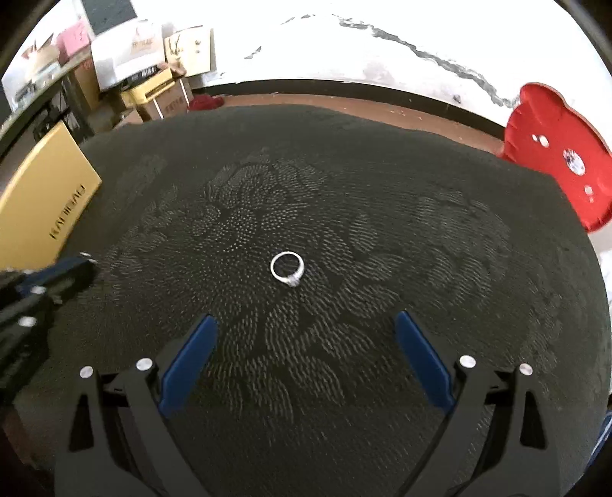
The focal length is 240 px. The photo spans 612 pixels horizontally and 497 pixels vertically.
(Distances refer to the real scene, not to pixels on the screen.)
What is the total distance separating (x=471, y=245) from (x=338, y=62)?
1354 millimetres

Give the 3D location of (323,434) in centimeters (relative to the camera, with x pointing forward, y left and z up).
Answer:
(9.0, -0.8, -9.1)

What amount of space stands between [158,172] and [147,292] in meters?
0.137

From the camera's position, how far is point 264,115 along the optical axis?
23.7 cm

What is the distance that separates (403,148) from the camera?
19.5 cm

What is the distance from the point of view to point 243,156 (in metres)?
0.197

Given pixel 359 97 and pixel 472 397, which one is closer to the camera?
pixel 472 397

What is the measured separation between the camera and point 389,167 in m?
0.179

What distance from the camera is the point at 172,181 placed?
7.45 inches

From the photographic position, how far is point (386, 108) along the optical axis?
1.099 m

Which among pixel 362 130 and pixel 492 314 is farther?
pixel 362 130

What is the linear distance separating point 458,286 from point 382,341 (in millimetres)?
62

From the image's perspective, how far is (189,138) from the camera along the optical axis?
0.228 meters

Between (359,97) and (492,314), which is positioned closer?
(492,314)

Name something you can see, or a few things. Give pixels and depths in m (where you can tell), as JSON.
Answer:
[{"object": "small stone", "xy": [288, 268], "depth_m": 0.138}, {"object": "red bear-shaped stool", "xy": [559, 153]}]

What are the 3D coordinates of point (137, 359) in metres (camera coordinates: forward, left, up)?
(0.109, 0.109, -0.070)

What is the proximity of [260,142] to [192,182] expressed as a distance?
74 mm

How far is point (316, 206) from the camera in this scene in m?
0.161
